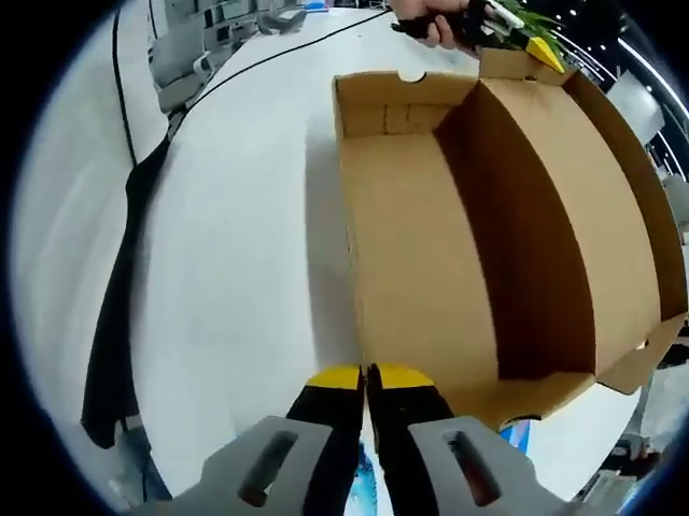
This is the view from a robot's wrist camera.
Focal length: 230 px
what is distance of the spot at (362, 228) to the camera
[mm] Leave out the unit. 199
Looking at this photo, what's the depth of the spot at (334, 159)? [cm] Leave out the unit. 22.7
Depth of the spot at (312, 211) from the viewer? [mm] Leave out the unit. 204
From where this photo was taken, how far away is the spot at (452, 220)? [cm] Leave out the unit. 20.2
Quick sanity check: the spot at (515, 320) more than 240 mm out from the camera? No.
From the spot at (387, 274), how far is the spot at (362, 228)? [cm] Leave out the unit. 4.6
